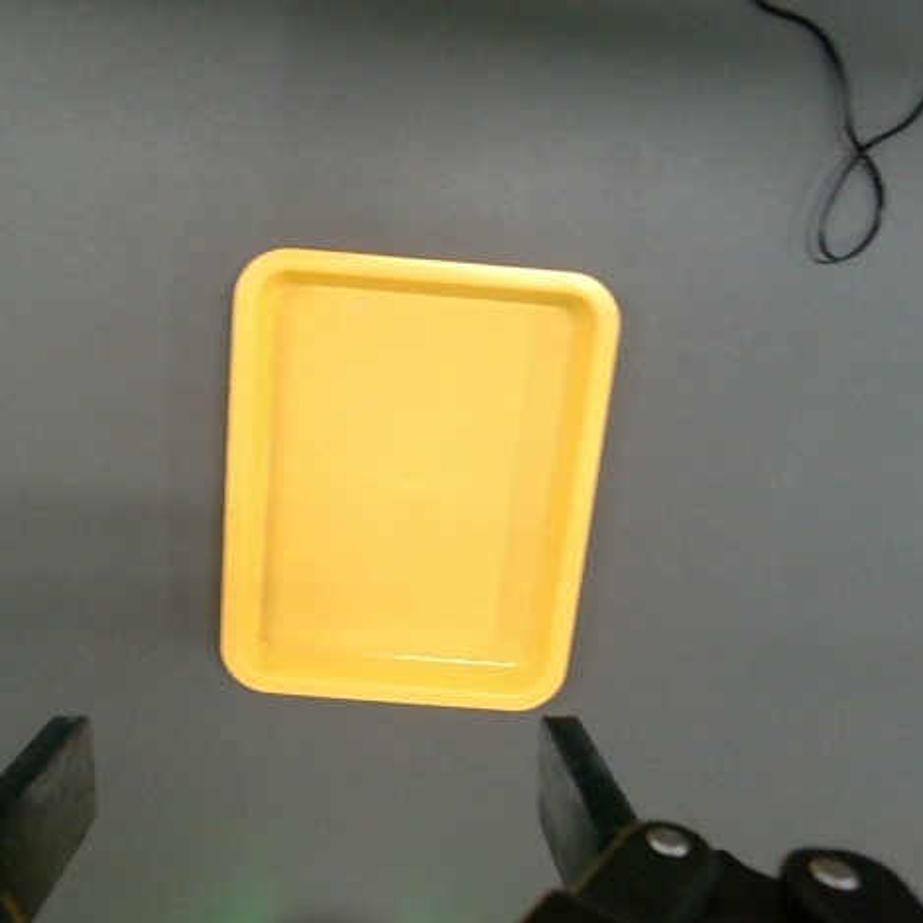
Quick check: width of the yellow tray seen at (418,402)?
Answer:
Best guess: 0.264 m.
